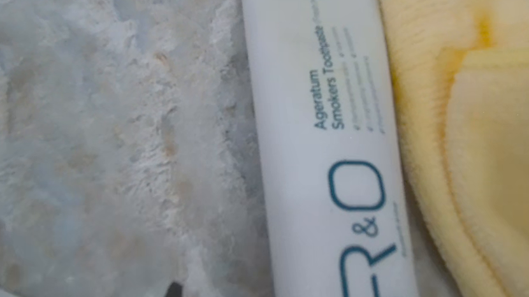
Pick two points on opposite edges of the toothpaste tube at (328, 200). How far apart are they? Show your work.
Physical size ≈ 3.3 cm
Edge pixels: (266, 207), (403, 192)
Size in the image = √((403 - 266)² + (207 - 192)²) = 138 px
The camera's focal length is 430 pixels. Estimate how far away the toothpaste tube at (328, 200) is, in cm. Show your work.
Distance = focal length · physical size / size in the image = 430 · 3.3 / 138 = 10.3 cm
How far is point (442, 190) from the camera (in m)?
0.12
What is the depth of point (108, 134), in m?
0.12
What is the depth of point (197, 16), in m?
0.14
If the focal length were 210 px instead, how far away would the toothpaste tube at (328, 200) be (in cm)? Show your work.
Distance = focal length · physical size / size in the image = 210 · 3.3 / 138 = 5.0 cm
